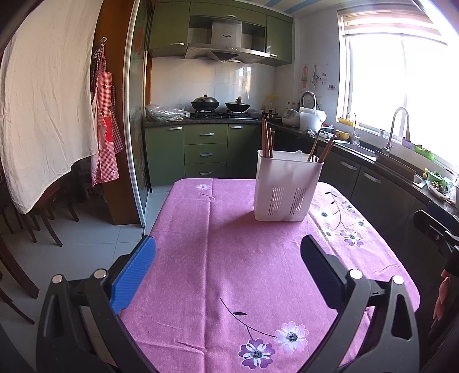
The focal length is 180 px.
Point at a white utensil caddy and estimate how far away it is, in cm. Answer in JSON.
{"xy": [283, 195], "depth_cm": 37.9}
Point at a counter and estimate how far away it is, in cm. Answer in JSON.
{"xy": [330, 143], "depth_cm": 32.0}
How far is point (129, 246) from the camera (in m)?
1.169
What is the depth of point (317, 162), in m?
0.367
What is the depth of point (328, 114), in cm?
154.1
